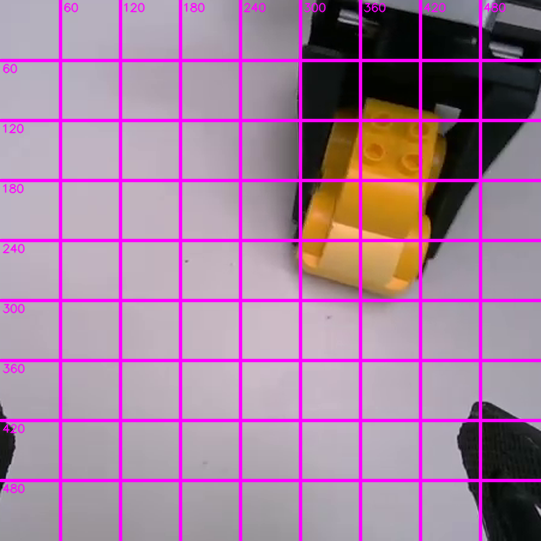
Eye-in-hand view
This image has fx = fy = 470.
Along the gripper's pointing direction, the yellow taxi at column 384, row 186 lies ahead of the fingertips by 11.5 centimeters.
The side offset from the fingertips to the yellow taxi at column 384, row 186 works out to 6.2 centimeters right.
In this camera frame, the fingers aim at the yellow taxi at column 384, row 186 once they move up.
